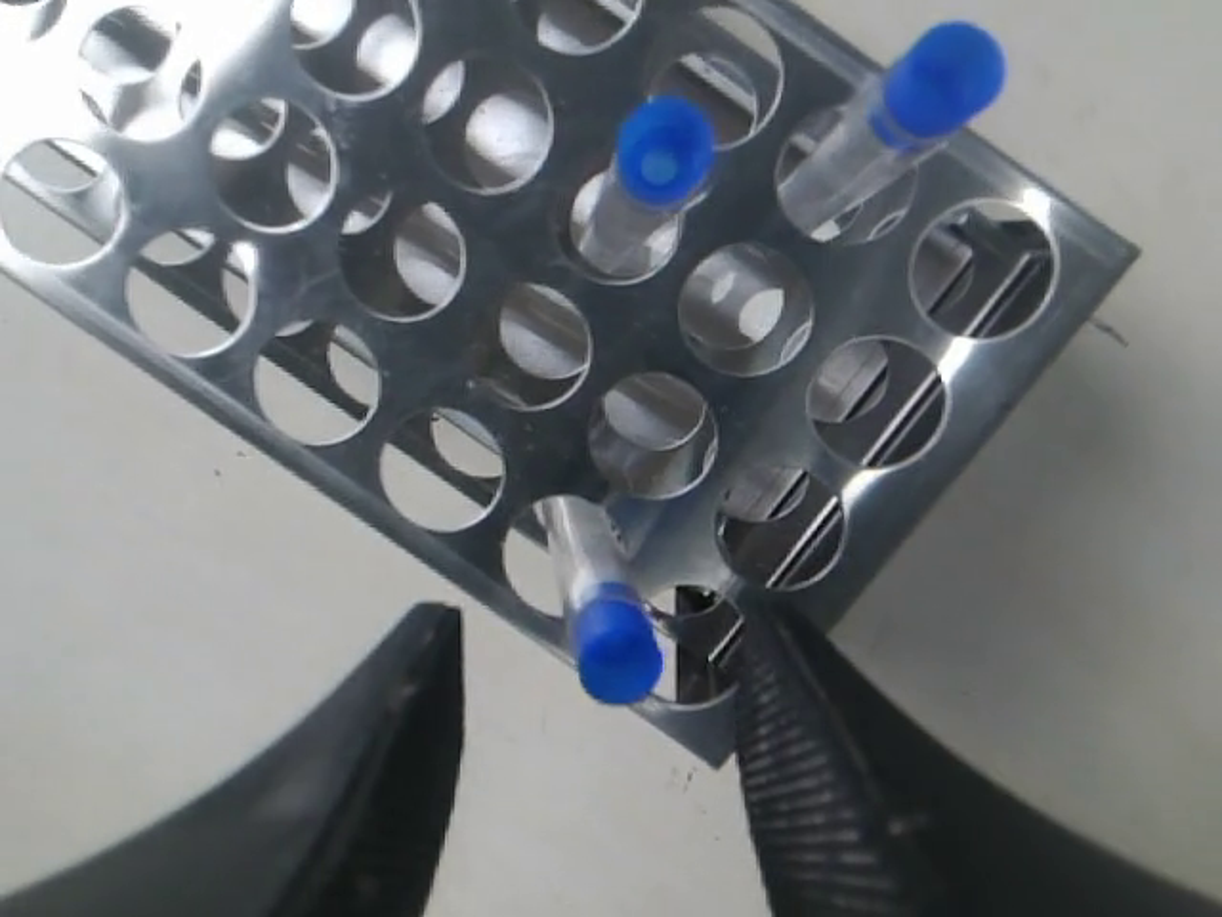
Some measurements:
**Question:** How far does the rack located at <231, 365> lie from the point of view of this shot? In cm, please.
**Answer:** It's 16.0 cm away.

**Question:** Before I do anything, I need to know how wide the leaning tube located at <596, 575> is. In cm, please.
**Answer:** Looks like 1.1 cm.

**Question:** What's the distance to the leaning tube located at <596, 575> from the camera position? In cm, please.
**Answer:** Close to 13.7 cm.

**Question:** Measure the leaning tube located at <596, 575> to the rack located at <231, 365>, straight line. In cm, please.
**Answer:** Somewhere around 7.3 cm.

